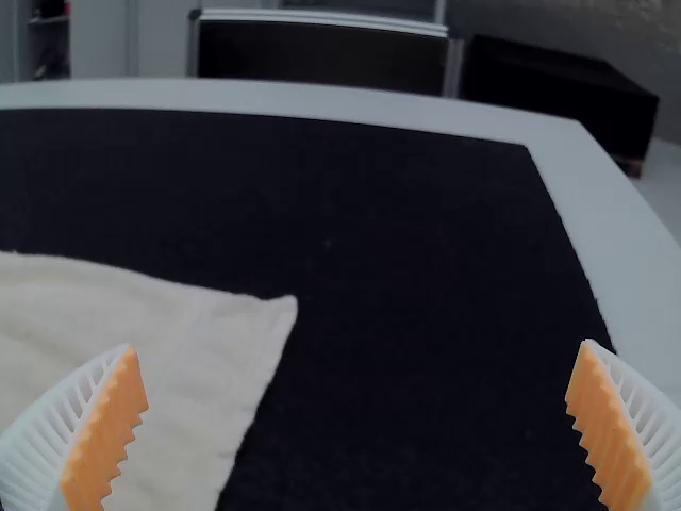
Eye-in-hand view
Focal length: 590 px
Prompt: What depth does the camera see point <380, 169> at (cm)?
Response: Somewhere near 69.9cm.

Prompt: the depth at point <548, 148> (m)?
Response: That's 0.866m.

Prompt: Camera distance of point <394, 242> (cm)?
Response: It's roughly 55.0cm from the lens.

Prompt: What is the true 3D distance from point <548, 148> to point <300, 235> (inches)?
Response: Estimated: 20.0in.

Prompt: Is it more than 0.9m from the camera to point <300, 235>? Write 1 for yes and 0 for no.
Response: 0

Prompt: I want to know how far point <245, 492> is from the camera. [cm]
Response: Its depth is about 29.7cm.

